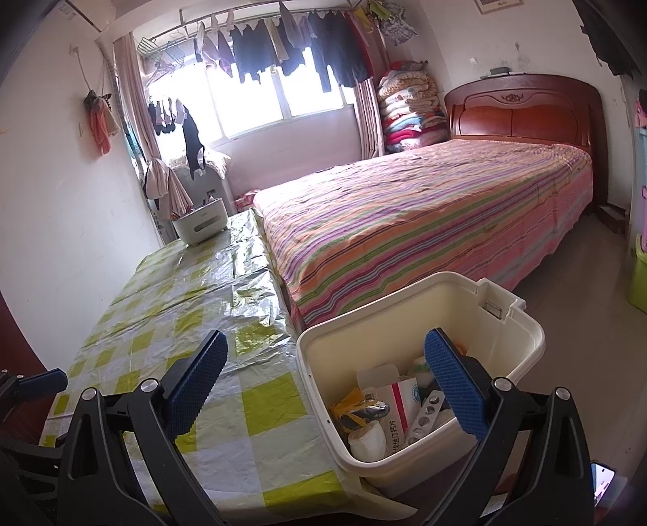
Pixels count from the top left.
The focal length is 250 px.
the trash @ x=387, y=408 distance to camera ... 214 mm
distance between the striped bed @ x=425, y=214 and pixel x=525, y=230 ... 441 mm
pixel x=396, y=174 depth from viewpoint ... 910 mm
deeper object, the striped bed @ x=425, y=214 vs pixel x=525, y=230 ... pixel x=525, y=230
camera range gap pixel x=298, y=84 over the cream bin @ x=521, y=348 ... 2200 mm
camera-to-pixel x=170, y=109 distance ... 1430 mm
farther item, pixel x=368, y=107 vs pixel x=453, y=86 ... pixel x=368, y=107
